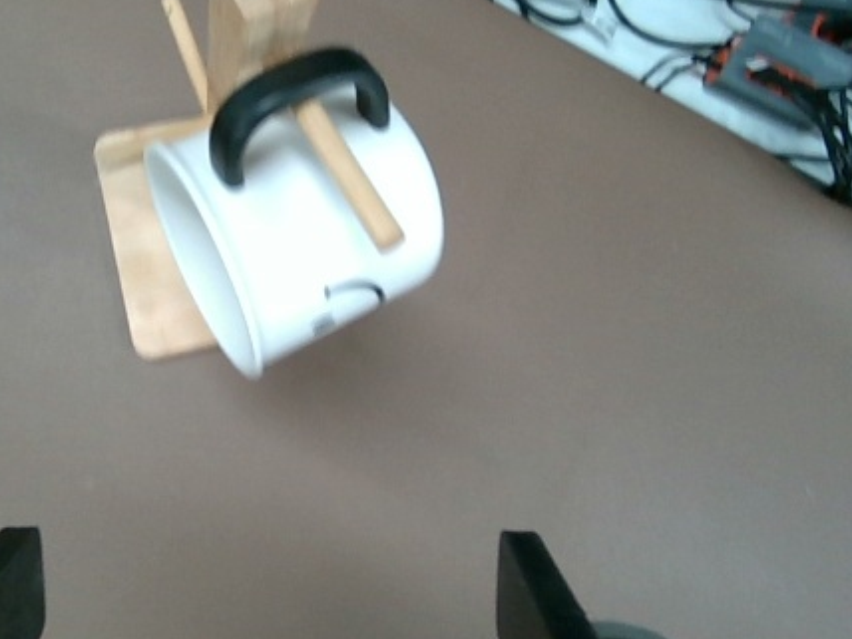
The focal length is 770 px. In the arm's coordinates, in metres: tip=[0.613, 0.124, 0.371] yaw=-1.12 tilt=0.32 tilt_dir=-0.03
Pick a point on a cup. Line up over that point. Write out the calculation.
Cup: pixel (279, 261)
Where the gripper would land: (225, 477)
Gap right in the image ≈ 0.011 m
Gap up in the image ≈ 0.086 m
Image right, in the arm's axes = (cos(yaw), sin(yaw)) = (cos(-1.12), sin(-1.12)) = (0.436, -0.900)
Image up, in the arm's axes = (-sin(yaw), cos(yaw)) = (0.900, 0.436)
Move = gap right × image right + gap up × image up = 0.011 × (0.436, -0.900) + 0.086 × (0.900, 0.436) = (0.082, 0.028) m
Target = tip + move = (0.613, 0.124) + (0.082, 0.028) = (0.695, 0.152) m
Length of the move = √(0.082² + 0.028²) = 0.087 m
Lined up to begin with (within 0.02 m)? 0.087 ≥ 0.02, so no
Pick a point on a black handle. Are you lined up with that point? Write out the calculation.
Black handle: pixel (301, 78)
Where the gripper would land: (225, 477)
Gap right in the image ≈ 0.014 m
Gap up in the image ≈ 0.135 m
Image right, in the arm's axes = (cos(yaw), sin(yaw)) = (cos(-1.12), sin(-1.12)) = (0.436, -0.900)
Image up, in the arm's axes = (-sin(yaw), cos(yaw)) = (0.900, 0.436)
Move = gap right × image right + gap up × image up = 0.014 × (0.436, -0.900) + 0.135 × (0.900, 0.436) = (0.128, 0.046) m
Target = tip + move = (0.613, 0.124) + (0.128, 0.046) = (0.741, 0.170) m
Length of the move = √(0.128² + 0.046²) = 0.136 m
Lined up (within 0.02 m)? 0.136 ≥ 0.02, so no
